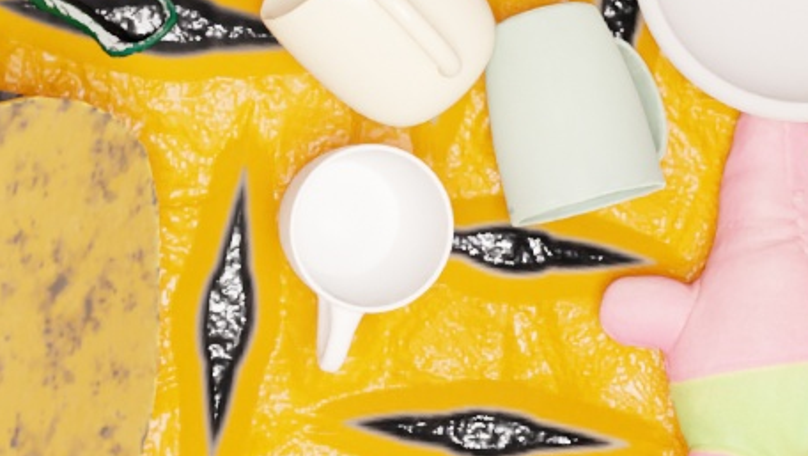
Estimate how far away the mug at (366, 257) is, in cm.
82.7
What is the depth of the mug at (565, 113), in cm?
87.0
